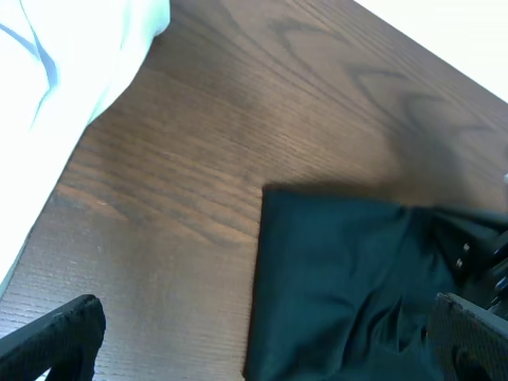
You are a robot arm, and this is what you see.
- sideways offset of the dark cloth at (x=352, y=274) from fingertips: right by 9 centimeters
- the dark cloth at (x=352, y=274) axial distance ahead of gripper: 22 centimeters
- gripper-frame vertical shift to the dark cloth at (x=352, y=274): down by 17 centimeters
